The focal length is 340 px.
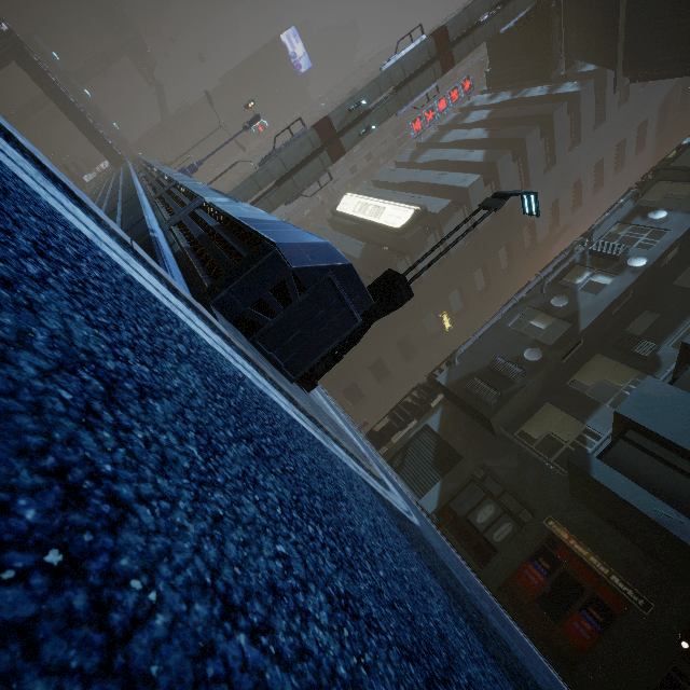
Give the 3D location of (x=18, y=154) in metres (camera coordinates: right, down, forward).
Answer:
(-2.14, -1.25, 2.26)

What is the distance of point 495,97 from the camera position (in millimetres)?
32375

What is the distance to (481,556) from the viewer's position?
1196 cm

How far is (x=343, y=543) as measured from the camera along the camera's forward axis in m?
1.84

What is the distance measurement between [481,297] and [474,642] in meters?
31.2

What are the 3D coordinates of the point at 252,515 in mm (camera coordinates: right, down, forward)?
(-325, 603, 1217)

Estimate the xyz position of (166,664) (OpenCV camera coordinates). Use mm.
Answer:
(-297, 533, 575)

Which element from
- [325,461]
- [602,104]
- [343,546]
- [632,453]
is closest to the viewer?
[343,546]

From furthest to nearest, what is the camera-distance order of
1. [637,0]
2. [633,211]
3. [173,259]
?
[637,0] → [633,211] → [173,259]

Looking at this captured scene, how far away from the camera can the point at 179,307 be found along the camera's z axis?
9.13 feet

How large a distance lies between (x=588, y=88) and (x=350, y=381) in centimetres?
2885

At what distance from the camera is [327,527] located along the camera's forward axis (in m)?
1.81

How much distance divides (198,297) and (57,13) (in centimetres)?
11272

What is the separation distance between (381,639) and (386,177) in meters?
35.6

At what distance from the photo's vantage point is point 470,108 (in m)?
34.0

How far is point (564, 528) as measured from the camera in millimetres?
11039

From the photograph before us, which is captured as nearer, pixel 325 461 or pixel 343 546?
pixel 343 546

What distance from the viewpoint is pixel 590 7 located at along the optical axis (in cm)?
2169

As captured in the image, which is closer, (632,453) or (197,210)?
(197,210)

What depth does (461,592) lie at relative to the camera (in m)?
4.46

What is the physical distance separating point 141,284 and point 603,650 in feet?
44.9

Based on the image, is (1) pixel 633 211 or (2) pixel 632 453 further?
(1) pixel 633 211

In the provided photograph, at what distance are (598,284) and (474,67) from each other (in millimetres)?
53388
